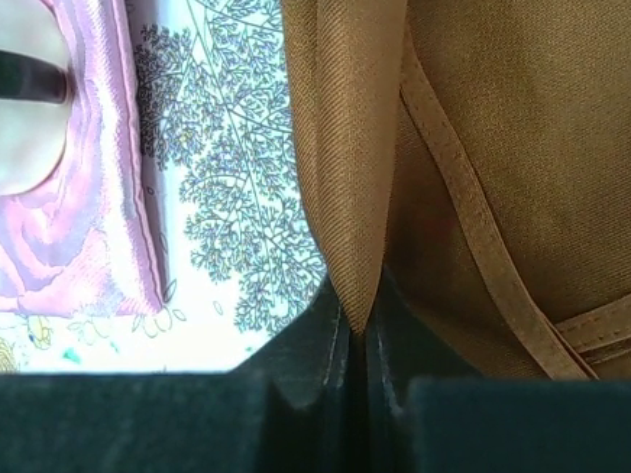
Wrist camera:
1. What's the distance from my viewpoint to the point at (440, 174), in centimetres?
About 14.1 centimetres.
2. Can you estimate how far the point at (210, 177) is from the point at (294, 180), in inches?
About 1.4 inches.
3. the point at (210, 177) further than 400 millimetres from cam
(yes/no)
No.
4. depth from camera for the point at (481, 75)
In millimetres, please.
About 131 millimetres.
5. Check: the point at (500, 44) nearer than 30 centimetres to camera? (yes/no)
Yes.
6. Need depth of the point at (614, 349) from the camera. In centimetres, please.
About 12.3 centimetres.
